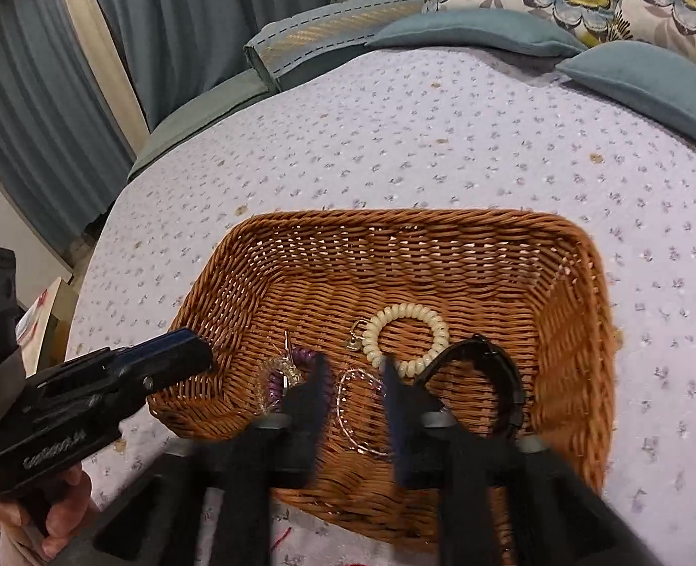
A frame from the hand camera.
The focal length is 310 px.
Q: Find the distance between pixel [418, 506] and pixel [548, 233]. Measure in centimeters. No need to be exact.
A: 17
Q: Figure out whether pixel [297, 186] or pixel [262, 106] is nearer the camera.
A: pixel [297, 186]
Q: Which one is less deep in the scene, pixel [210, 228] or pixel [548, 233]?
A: pixel [548, 233]
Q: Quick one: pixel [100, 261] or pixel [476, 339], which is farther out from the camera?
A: pixel [100, 261]
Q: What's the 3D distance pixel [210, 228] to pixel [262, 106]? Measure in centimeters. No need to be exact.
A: 54
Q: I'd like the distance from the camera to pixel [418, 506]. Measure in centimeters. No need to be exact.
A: 11
